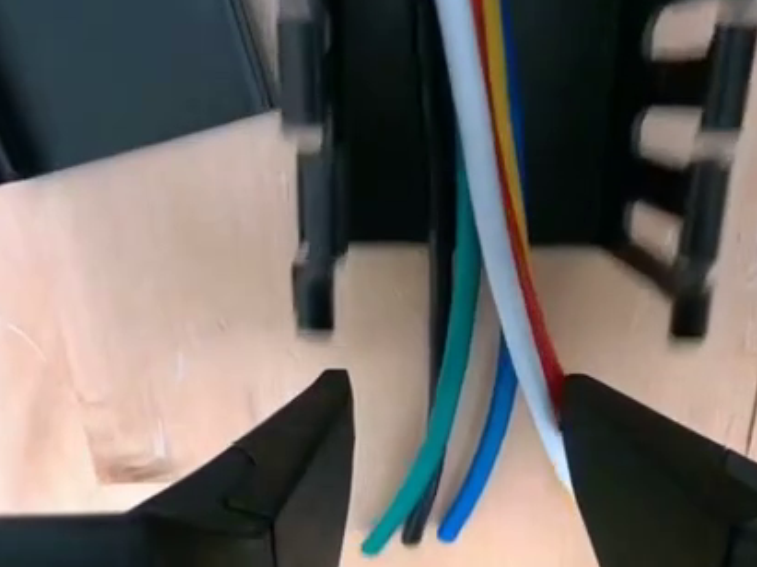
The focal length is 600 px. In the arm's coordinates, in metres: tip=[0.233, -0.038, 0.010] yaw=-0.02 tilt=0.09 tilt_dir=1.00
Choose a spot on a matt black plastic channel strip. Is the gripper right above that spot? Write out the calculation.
Matt black plastic channel strip: pixel (363, 127)
Spot straight below the gripper: (462, 391)
Error right in the picture: about -0.018 m
Error up in the picture: about 0.050 m
Picture right, in the arm's axes = (cos(yaw), sin(yaw)) = (cos(-0.02), sin(-0.02)) = (1.000, -0.020)
Picture up, in the arm's axes = (-sin(yaw), cos(yaw)) = (0.020, 1.000)
Move = error right * picture right + error up * picture up = -0.018 * (1.000, -0.020) + 0.050 * (0.020, 1.000) = (-0.017, 0.050) m
Goal = tip + move = (0.233, -0.038) + (-0.017, 0.050) = (0.216, 0.012) m
Length of the move = sqrt((-0.017)^2 + 0.050^2) = 0.053 m
Lined up (within 0.02 m)? 0.053 >= 0.02, so no
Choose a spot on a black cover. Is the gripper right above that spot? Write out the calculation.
Black cover: pixel (98, 63)
Spot straight below the gripper: (462, 391)
Error right in the picture: about -0.065 m
Error up in the picture: about 0.061 m
Picture right, in the arm's axes = (cos(yaw), sin(yaw)) = (cos(-0.02), sin(-0.02)) = (1.000, -0.020)
Picture up, in the arm's axes = (-sin(yaw), cos(yaw)) = (0.020, 1.000)
Move = error right * picture right + error up * picture up = -0.065 * (1.000, -0.020) + 0.061 * (0.020, 1.000) = (-0.064, 0.062) m
Goal = tip + move = (0.233, -0.038) + (-0.064, 0.062) = (0.169, 0.024) m
Length of the move = sqrt((-0.064)^2 + 0.062^2) = 0.089 m
Lined up (within 0.02 m)? 0.089 >= 0.02, so no
